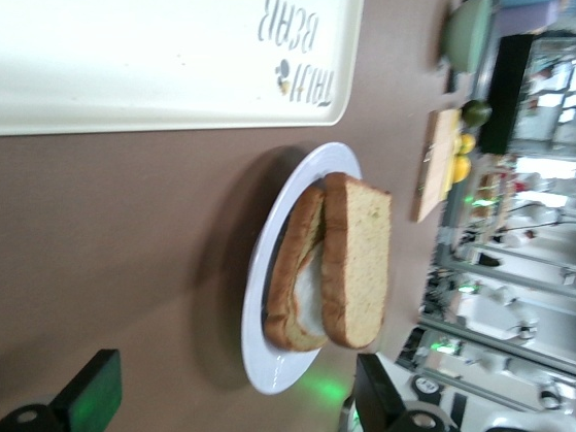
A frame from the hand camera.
Please find the distance between the plate at column 275, row 370 and the gripper's fingertips.
A. 10 centimeters B. 5 centimeters C. 3 centimeters D. 18 centimeters
-> D. 18 centimeters
